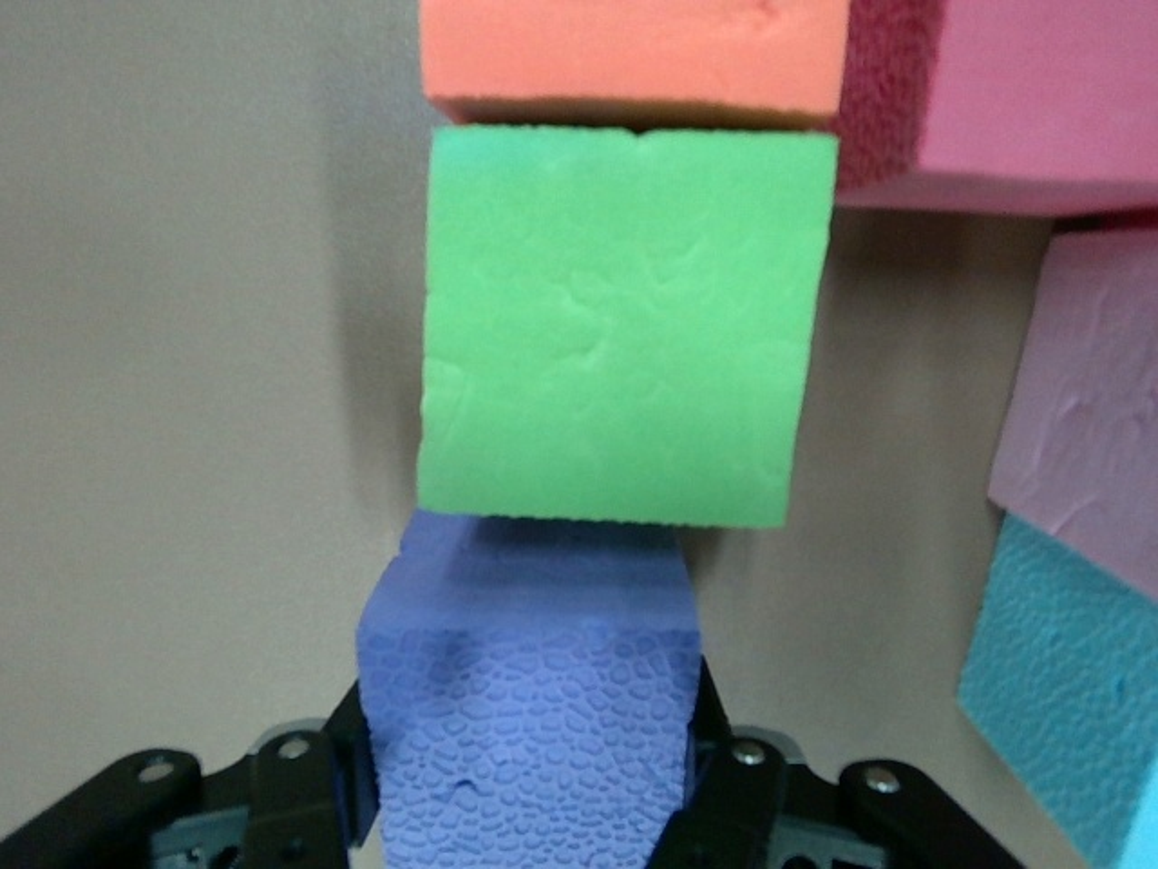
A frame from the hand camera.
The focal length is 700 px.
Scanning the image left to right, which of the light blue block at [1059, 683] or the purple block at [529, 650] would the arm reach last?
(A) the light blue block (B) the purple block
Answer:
(A) the light blue block
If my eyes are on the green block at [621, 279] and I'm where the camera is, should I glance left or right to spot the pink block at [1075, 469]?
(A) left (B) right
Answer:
(B) right
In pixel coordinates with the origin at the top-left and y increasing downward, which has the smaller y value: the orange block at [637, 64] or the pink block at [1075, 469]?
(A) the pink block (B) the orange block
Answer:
(B) the orange block
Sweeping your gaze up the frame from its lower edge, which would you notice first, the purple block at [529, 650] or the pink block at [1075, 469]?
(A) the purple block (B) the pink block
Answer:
(A) the purple block
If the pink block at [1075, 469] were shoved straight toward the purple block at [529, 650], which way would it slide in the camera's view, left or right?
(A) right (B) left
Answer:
(B) left
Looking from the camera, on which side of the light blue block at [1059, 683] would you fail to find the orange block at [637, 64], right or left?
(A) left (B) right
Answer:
(B) right
